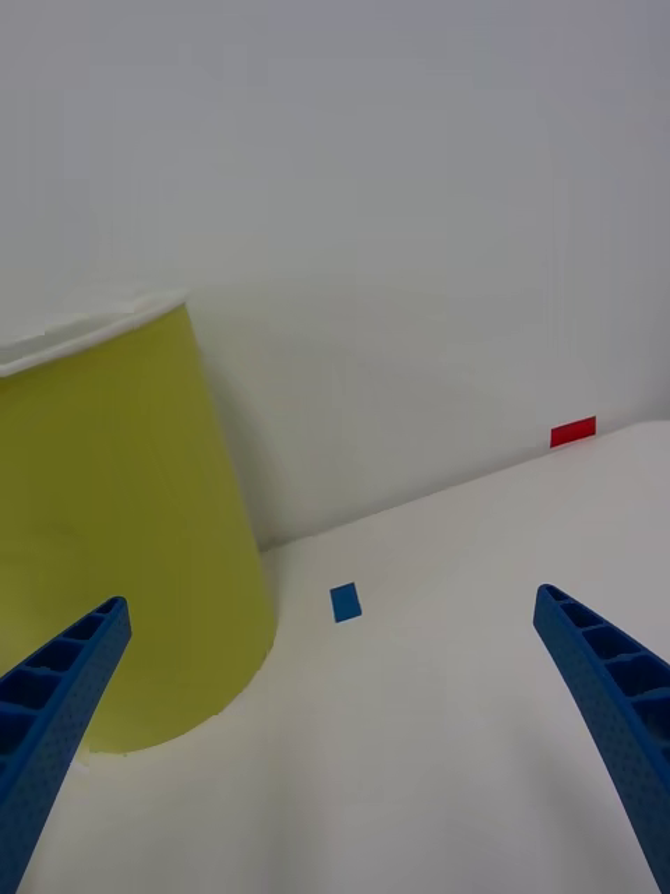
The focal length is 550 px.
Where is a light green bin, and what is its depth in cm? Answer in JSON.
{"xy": [126, 544], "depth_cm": 26.9}
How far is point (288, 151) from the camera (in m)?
0.37
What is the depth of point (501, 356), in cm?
45.8
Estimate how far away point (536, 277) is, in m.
0.44
